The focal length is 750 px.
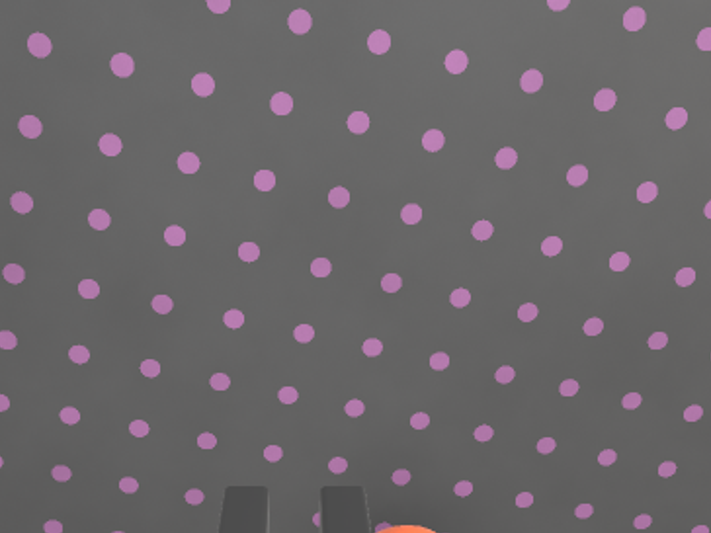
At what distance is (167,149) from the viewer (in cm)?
27.9

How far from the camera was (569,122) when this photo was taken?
29.0 cm

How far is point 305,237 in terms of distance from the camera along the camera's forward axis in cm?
29.4

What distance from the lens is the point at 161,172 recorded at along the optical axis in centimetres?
28.1

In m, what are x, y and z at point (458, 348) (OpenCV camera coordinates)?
(0.042, 0.035, 0.316)

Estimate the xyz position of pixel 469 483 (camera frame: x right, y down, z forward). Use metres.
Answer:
(0.051, 0.098, 0.338)

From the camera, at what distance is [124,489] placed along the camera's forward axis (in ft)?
1.061

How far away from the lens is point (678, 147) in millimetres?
297

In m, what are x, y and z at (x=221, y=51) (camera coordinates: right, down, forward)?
(-0.048, -0.077, 0.270)

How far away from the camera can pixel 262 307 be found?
0.302 meters

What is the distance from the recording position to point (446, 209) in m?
0.296

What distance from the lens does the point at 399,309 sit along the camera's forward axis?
1.010ft
